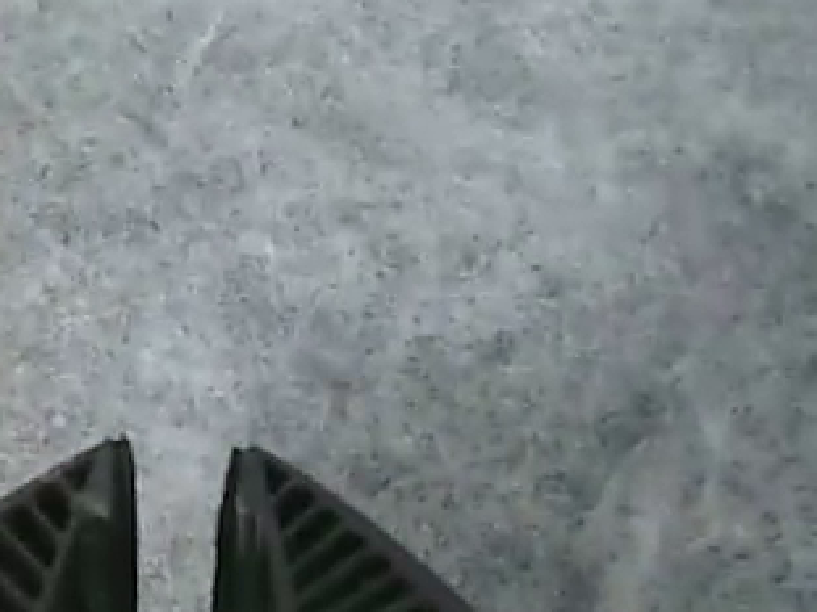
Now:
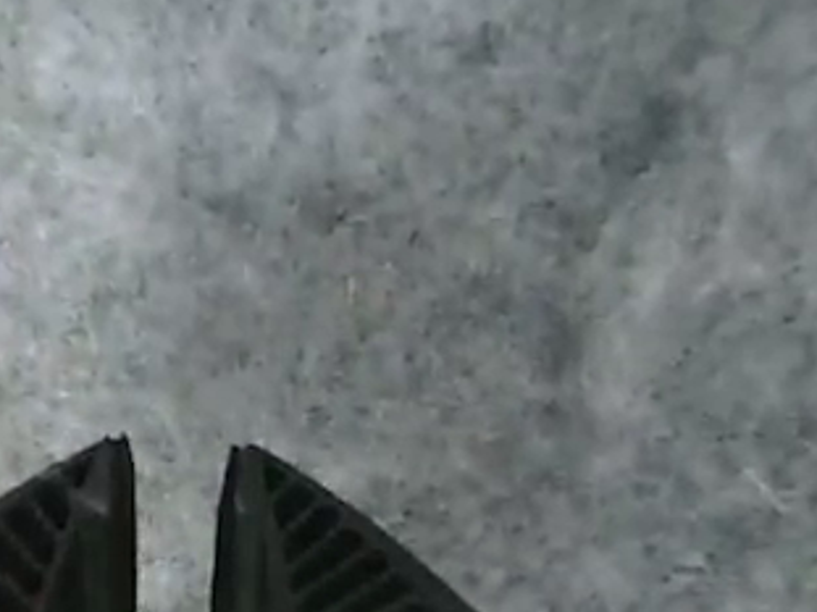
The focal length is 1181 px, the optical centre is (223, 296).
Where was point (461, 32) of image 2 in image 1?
[479, 339]
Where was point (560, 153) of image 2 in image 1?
[566, 435]
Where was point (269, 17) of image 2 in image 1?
[327, 324]
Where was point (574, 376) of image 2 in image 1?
out of view
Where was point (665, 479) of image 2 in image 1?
out of view
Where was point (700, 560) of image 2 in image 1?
out of view
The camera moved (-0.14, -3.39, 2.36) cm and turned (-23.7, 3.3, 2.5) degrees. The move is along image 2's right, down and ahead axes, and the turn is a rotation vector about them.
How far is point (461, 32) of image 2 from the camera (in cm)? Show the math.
Match in image 1: (479, 339)
Lens distortion: small
With the camera's turn undone = (479, 339) rotated by (23.7, -3.3, -2.5) degrees = (415, -180)
Disparity in y = -180 − 32 = -212 px
Pixels from centre = -180 − 296 = -476 px
Depth = (focal length × move down − pixels from centre × move ahead) ÷ disparity = (1181 × (-3.39) − (-476) × 2.36) ÷ (-212) = (-4003.59 − (-1123.36)) ÷ (-212) = -2880.23 ÷ (-212) = 13.6 cm
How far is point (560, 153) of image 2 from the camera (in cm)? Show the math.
Match in image 1: (566, 435)
Lens distortion: small
With the camera's turn undone = (566, 435) rotated by (23.7, -3.3, -2.5) degrees = (500, -78)
Disparity in y = -78 − 153 = -231 px
Pixels from centre = -78 − 296 = -374 px
Depth = (focal length × move down − pixels from centre × move ahead) ÷ disparity = (1181 × (-3.39) − (-374) × 2.36) ÷ (-231) = (-4003.59 − (-882.64)) ÷ (-231) = -3120.95 ÷ (-231) = 13.5 cm
